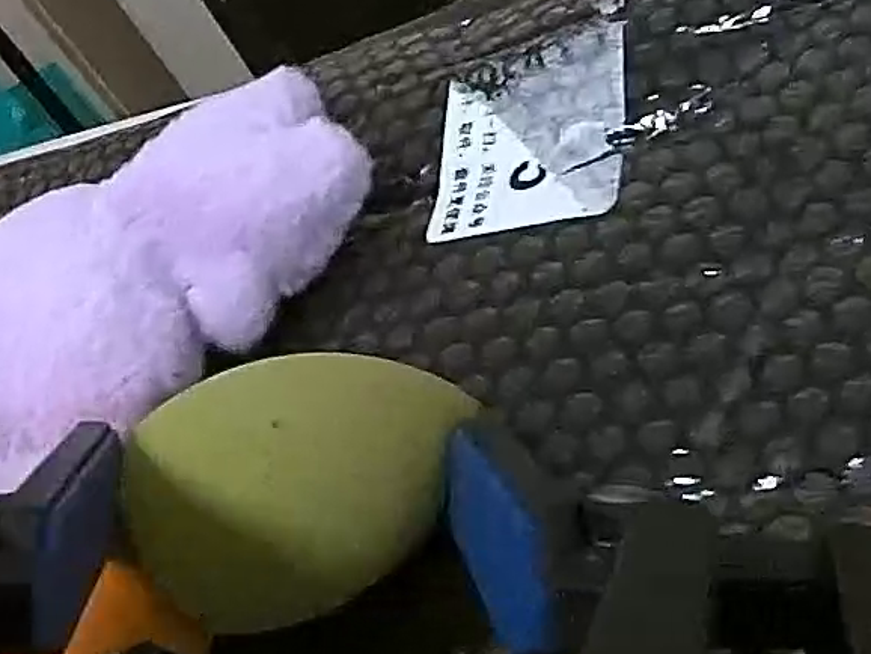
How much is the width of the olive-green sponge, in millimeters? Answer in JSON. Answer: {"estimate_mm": 44}
